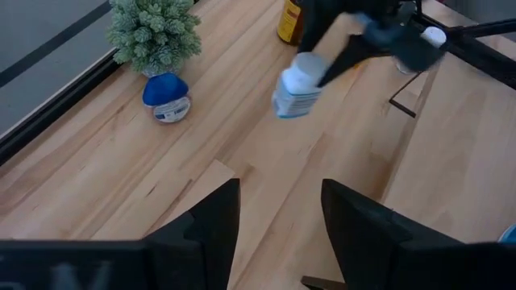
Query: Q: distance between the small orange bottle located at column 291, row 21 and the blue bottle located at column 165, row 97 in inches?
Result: 11.9 in
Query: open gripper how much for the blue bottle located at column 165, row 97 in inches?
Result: 2.6 in
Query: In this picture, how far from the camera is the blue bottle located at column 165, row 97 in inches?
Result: 15.2 in
